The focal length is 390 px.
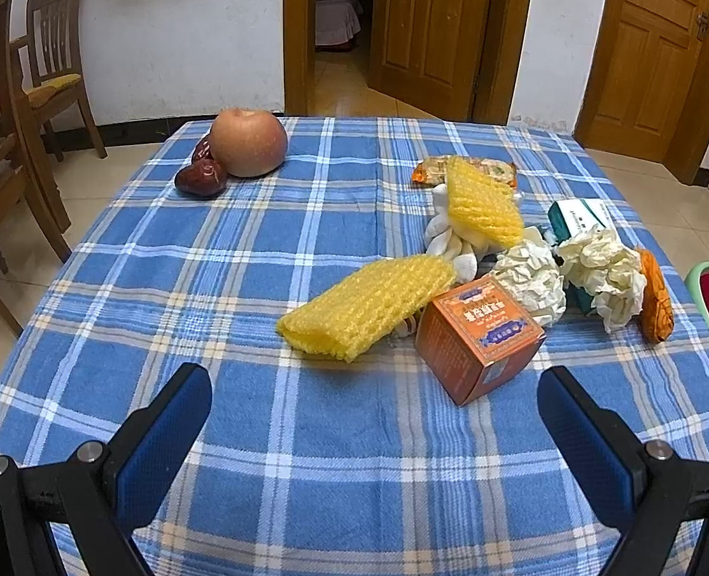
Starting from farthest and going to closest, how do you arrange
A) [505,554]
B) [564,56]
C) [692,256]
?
[564,56] > [692,256] > [505,554]

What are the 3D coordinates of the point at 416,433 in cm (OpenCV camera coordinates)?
(3.1, 7.5, 19.0)

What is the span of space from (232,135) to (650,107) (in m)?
2.29

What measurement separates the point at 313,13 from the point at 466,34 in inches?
28.42

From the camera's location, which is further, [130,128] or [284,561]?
[130,128]

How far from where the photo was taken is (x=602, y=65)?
1.27 m

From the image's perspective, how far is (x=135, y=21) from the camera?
119.9cm

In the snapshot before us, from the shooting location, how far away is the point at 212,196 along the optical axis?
338mm

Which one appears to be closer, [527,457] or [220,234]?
[527,457]

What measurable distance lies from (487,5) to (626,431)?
1.85 meters

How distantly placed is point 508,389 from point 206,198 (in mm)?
294

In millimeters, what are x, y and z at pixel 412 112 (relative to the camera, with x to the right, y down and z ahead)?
(304, -939, 1933)

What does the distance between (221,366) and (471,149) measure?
0.35 m

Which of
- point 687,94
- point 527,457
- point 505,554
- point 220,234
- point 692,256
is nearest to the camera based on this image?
point 505,554

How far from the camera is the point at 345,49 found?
9.492ft

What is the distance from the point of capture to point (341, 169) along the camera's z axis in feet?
1.22

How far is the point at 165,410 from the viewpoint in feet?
0.28

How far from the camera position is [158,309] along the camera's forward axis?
9.62 inches

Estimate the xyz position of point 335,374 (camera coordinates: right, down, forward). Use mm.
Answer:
(-11, 49, 216)

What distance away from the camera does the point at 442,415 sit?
197 mm

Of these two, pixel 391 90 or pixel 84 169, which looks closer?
pixel 84 169

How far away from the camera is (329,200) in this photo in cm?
33.4

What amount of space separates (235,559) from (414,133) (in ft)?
1.45
